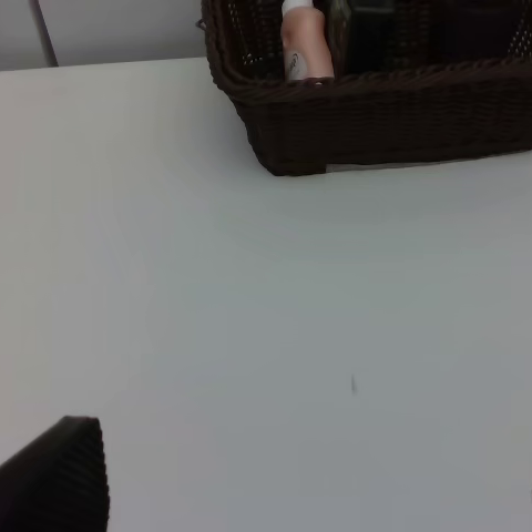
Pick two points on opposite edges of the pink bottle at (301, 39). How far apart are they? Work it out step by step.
Actual size ~ 3.4 cm
Edge pixels: (283, 41), (324, 37)
Size in pixels = sqrt((324 - 283)**2 + (41 - 37)**2) = 41 px
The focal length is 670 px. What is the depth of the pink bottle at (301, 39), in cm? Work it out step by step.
Depth = focal length * actual size / size in pixels = 670 * 3.4 / 41 = 55.6 cm
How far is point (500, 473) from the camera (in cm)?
38.5
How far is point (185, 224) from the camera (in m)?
0.508
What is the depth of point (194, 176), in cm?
54.2
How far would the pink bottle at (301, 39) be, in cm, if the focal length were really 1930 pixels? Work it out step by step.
Depth = focal length * actual size / size in pixels = 1930 * 3.4 / 41 = 160.0 cm
